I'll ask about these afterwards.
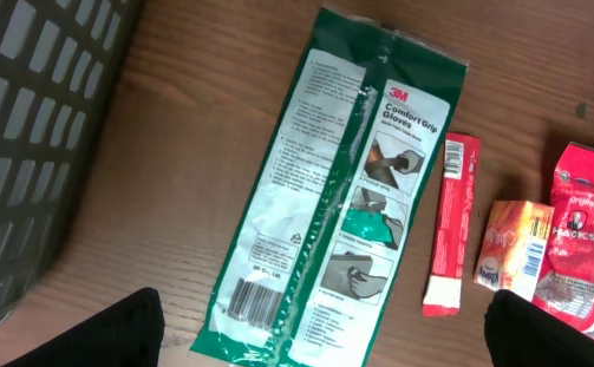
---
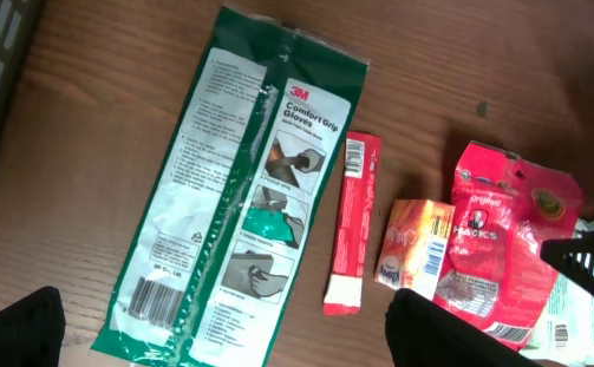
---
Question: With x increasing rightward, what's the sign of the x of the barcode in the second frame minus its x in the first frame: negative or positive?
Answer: negative

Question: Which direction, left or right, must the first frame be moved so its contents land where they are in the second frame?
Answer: left

